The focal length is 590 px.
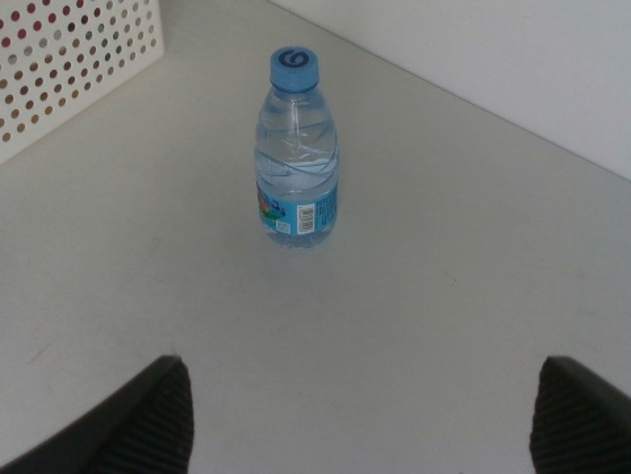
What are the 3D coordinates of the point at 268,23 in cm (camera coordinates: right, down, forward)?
(-5.7, -26.2, 73.3)

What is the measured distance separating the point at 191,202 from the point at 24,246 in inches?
5.47

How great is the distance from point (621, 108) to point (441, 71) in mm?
188

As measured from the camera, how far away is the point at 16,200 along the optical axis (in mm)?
530

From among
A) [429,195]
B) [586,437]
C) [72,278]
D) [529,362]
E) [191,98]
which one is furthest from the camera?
[191,98]

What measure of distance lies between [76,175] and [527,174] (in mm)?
427

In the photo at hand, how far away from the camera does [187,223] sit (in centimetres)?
52.3

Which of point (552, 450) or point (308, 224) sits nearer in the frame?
point (552, 450)

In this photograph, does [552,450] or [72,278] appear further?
[72,278]

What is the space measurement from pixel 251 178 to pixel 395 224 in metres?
0.142

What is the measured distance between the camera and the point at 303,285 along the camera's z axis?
484mm

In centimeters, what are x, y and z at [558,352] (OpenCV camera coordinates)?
(18.4, 8.7, 44.8)

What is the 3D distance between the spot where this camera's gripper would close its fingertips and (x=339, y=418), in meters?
0.308

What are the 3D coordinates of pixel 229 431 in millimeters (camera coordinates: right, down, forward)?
(-58, 131, 404)

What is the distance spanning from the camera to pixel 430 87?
2.170 feet

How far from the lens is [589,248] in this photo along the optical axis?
0.518 m

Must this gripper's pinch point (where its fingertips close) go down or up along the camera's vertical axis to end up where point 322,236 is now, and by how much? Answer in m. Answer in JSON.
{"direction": "up", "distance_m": 0.032}

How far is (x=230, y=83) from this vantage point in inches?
25.69

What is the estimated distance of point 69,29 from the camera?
53.2 cm

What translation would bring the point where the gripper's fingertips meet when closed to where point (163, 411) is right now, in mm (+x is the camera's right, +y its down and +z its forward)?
(-36, -2, -17)

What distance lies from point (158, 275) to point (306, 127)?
18.1 cm

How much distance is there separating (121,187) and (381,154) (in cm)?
24.7

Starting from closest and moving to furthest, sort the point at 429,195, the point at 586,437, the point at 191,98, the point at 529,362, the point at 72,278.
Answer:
the point at 586,437, the point at 529,362, the point at 72,278, the point at 429,195, the point at 191,98

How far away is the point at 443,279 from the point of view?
1.616 feet

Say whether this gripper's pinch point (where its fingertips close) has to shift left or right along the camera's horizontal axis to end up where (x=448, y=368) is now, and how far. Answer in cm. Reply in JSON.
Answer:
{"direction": "right", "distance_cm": 8.8}

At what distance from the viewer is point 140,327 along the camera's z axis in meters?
0.454

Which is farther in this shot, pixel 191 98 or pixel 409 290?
pixel 191 98
